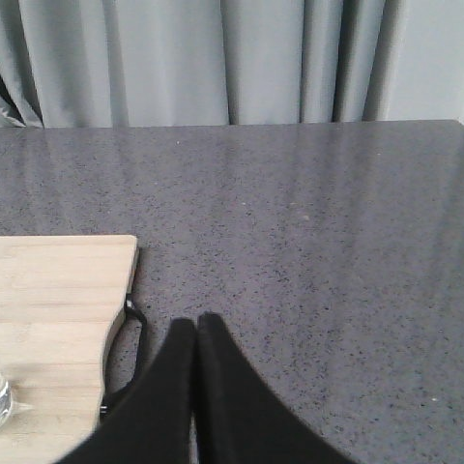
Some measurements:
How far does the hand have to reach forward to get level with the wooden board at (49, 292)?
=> roughly 0.257 meters
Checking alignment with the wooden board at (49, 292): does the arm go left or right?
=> left
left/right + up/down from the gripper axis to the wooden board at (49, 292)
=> left: 0.124 meters; down: 0.125 meters
